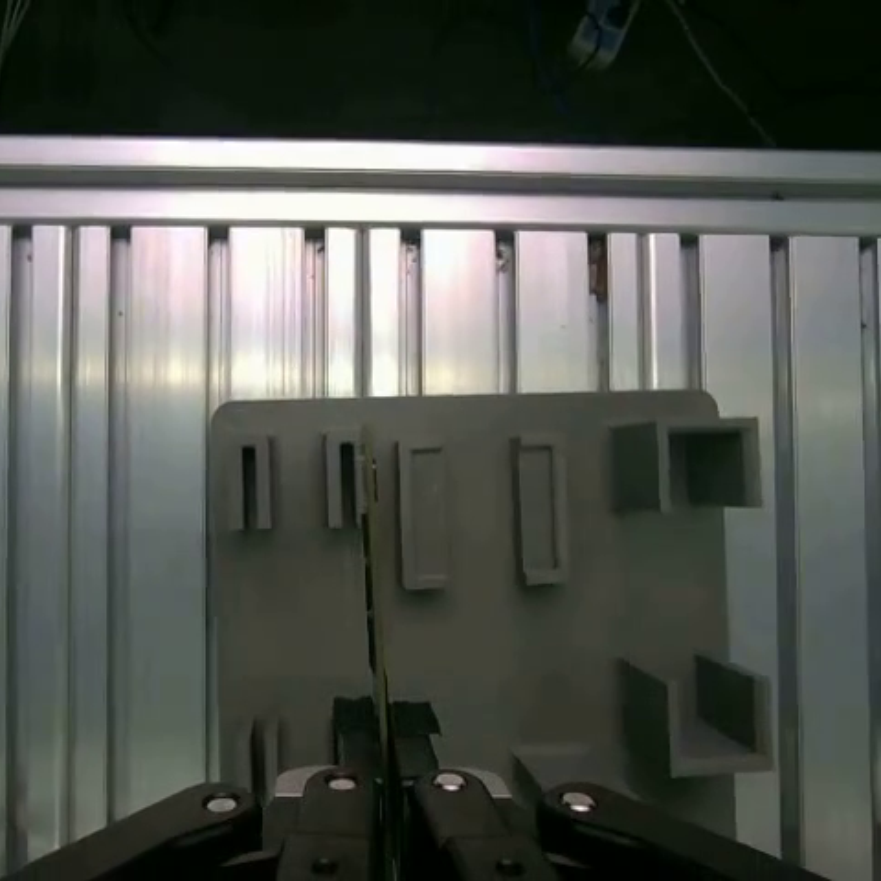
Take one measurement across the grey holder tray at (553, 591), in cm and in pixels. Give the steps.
Real span ≈ 20.7 cm
Edge pixels: (212, 623), (726, 611)
Span in the image = √((726 - 212)² + (623 - 611)²) = 514 px
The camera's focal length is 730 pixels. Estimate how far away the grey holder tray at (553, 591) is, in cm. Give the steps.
Distance from the camera = focal length × real span / span in the image = 730 × 20.7 / 514 = 29.4 cm
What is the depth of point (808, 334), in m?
0.307
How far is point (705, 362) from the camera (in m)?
0.304
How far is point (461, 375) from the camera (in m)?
0.300
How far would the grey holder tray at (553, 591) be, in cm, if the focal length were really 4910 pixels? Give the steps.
Distance from the camera = focal length × real span / span in the image = 4910 × 20.7 / 514 = 197.7 cm
